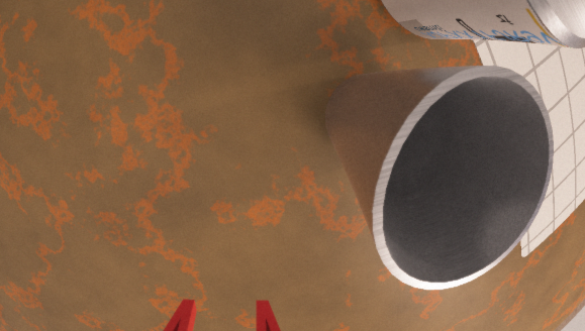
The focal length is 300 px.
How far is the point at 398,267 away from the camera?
0.288ft

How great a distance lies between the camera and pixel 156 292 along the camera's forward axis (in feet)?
0.697

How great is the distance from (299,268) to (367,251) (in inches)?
2.10

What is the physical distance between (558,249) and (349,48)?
0.358m

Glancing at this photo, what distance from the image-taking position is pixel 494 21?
89 mm

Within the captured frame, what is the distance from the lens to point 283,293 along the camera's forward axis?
225 millimetres

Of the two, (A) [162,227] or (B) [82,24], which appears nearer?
(B) [82,24]

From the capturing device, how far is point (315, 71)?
17.0 centimetres

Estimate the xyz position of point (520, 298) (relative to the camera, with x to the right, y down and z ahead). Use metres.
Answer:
(0.300, 0.159, 0.287)

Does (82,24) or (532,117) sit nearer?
(532,117)

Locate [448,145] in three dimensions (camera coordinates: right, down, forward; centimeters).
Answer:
(8.0, -1.1, 14.3)

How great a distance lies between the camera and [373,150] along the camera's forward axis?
84 millimetres

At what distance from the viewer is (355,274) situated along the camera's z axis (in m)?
0.227

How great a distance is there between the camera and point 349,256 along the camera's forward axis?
220 mm

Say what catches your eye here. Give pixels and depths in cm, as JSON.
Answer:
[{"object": "cup", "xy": [444, 166], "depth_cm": 14.3}]

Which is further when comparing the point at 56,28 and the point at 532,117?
the point at 56,28

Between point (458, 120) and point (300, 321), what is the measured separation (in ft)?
0.671

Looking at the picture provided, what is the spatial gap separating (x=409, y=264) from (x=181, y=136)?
0.142 metres
